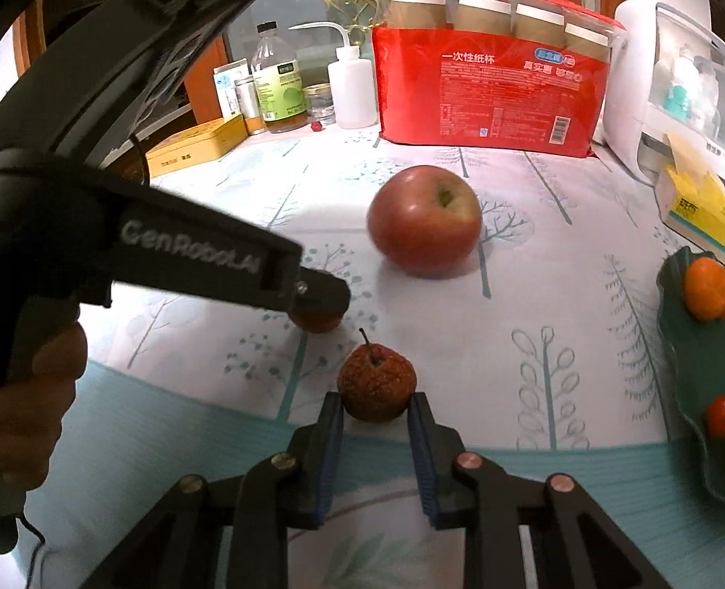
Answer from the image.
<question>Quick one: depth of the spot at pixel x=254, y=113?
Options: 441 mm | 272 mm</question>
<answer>441 mm</answer>
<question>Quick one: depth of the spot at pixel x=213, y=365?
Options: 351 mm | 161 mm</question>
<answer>161 mm</answer>
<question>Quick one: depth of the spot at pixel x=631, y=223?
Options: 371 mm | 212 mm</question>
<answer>212 mm</answer>
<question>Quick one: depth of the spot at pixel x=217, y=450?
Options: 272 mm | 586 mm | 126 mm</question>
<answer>126 mm</answer>
